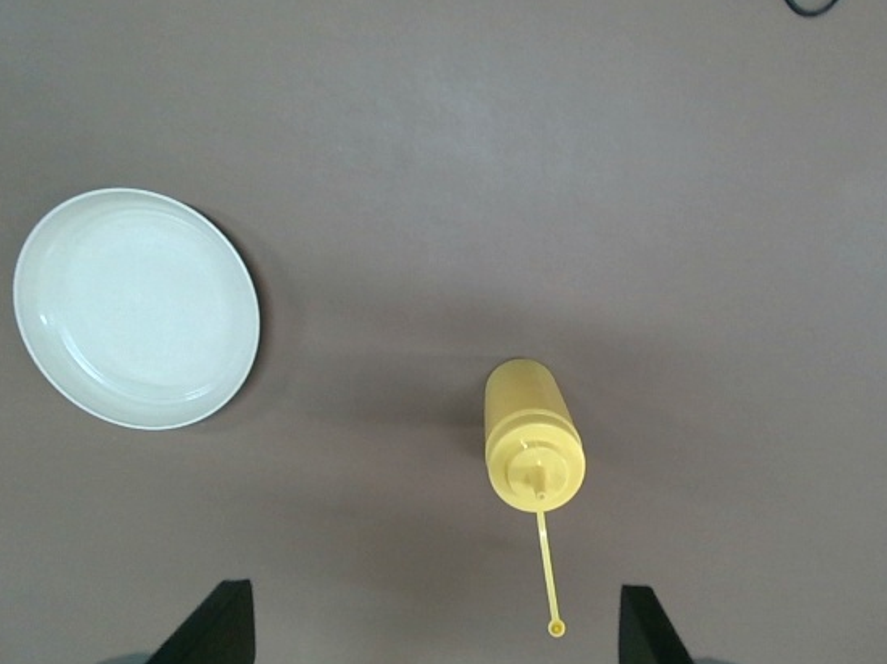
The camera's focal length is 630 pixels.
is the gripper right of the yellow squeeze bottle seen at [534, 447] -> Nope.
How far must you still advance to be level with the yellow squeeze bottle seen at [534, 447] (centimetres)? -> 21.7 cm.
